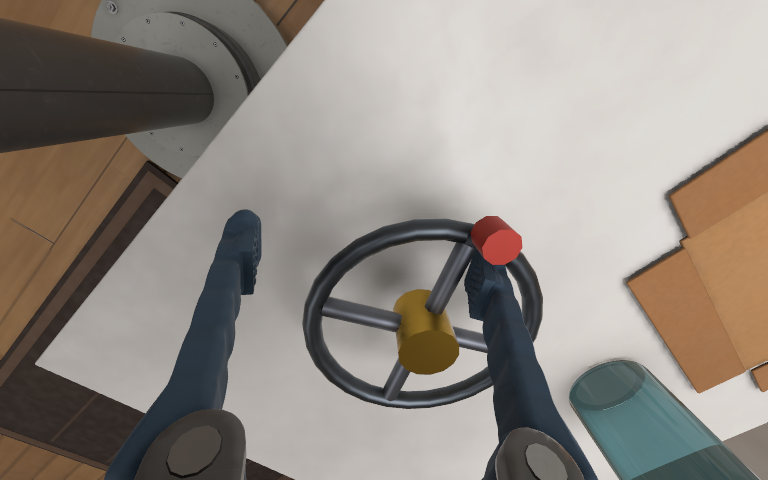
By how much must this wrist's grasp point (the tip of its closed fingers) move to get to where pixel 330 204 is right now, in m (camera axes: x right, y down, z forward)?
(-0.030, -0.032, 0.033)

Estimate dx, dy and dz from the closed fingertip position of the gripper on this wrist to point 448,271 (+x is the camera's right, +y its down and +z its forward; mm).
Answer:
(45, 11, -15)

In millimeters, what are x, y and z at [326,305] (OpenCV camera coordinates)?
(-33, 38, 167)

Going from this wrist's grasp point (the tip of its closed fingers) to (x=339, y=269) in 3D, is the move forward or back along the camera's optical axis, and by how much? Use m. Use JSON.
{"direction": "back", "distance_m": 0.021}

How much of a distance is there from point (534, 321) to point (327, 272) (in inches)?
5.13

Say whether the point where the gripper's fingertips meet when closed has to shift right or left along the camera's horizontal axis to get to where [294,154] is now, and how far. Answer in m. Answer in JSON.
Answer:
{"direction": "left", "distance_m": 0.051}

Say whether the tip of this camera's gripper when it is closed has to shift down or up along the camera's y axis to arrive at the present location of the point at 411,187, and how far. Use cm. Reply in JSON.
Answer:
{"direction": "up", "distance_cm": 4.4}

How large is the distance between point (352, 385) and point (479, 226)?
142 mm

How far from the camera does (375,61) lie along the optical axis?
0.172 m

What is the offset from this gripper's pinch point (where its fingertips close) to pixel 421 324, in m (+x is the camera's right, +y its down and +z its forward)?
(0.030, 0.042, -0.013)

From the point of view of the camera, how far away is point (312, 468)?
36.1 cm

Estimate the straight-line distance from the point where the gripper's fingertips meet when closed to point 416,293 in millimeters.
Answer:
43

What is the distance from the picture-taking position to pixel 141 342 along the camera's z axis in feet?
0.846

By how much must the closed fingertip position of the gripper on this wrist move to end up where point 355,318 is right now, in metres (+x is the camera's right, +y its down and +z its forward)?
(-0.008, 0.040, -0.006)

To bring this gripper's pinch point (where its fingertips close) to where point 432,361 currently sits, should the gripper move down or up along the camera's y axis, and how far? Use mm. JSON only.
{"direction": "down", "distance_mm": 65}

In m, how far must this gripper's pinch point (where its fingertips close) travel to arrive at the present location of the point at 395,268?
0.065

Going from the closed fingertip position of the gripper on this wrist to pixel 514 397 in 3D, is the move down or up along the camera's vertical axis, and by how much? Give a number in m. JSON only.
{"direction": "down", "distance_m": 0.043}

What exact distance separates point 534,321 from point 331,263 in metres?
0.129

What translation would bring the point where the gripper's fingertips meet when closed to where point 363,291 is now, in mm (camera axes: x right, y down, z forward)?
(-9, 38, 69)

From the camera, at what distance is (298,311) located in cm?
25.1
